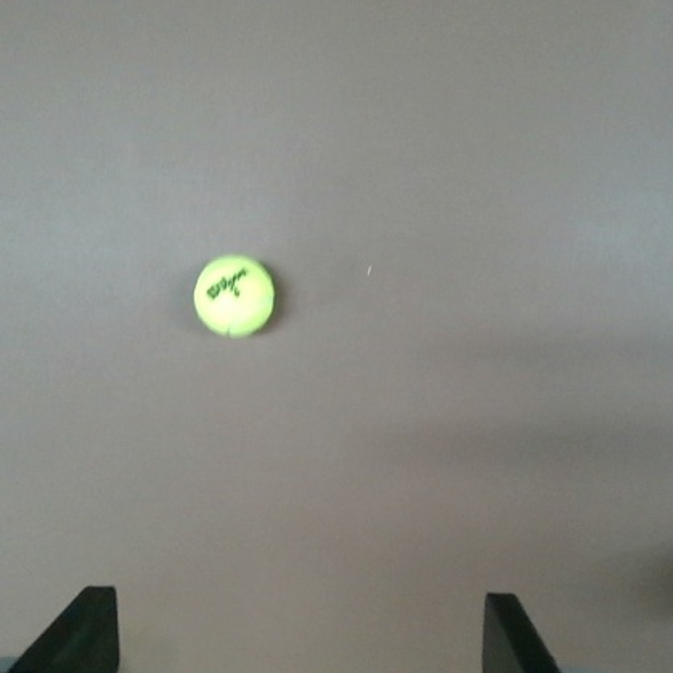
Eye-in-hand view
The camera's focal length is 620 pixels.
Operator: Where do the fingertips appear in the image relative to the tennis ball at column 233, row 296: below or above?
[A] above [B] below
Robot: [B]
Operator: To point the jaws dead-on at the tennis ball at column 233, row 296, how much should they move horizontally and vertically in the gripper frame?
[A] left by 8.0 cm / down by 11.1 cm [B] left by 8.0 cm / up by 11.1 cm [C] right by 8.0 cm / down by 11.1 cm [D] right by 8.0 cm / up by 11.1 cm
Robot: [B]
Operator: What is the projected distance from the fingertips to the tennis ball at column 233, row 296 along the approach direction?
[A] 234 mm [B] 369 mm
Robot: [B]
